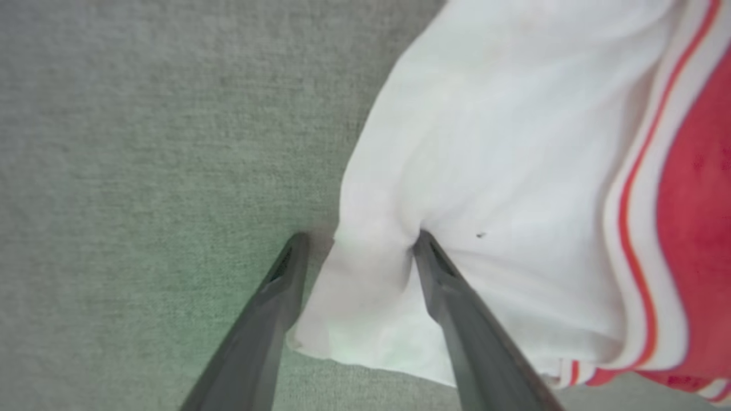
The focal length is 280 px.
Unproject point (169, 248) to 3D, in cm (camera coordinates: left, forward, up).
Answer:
(6.6, 9.4, -1.7)

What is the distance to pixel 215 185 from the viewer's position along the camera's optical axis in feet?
0.29

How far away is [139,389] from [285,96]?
13.9 cm

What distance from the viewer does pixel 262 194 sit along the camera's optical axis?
0.299 ft

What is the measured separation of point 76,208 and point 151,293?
3.7 cm

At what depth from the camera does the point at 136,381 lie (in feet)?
0.37

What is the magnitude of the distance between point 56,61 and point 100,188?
38 mm

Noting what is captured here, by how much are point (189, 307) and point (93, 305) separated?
35mm

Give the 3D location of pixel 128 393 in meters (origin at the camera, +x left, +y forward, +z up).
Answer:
(0.102, 0.115, -0.085)

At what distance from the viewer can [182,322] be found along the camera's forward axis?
0.342 ft

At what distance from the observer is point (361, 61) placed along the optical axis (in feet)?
0.26

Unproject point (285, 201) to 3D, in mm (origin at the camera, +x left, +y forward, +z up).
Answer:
(26, 93, -1)

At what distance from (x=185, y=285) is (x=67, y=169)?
2.02 inches

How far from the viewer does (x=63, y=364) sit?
0.350 ft

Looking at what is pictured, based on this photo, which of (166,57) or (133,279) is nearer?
(166,57)

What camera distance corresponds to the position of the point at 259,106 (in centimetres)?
8.2

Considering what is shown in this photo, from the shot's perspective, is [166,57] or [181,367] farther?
[181,367]

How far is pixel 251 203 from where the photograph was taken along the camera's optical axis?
9.2cm

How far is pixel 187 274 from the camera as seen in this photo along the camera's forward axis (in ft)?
0.32

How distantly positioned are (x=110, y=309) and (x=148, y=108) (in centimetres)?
7.7
